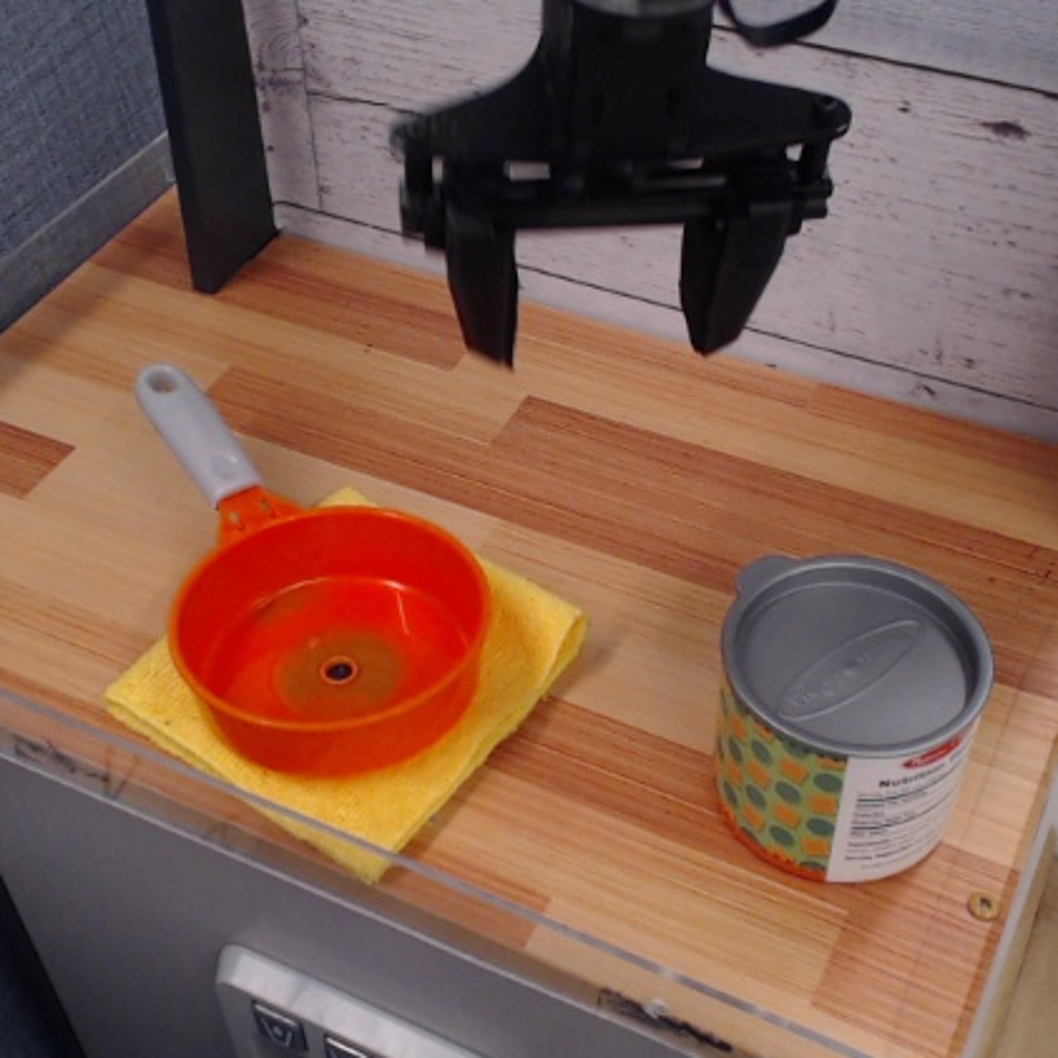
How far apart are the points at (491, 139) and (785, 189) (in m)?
0.069
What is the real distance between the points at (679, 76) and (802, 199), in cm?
5.7
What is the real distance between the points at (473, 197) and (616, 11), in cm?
6.5
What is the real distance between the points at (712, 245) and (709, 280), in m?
0.010
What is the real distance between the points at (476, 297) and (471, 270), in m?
0.010
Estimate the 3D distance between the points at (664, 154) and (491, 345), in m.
0.069
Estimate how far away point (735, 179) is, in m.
0.358
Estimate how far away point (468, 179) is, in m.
0.347
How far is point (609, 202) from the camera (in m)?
0.355
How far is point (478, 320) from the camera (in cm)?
37.1
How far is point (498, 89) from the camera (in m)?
0.347
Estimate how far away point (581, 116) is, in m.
0.325
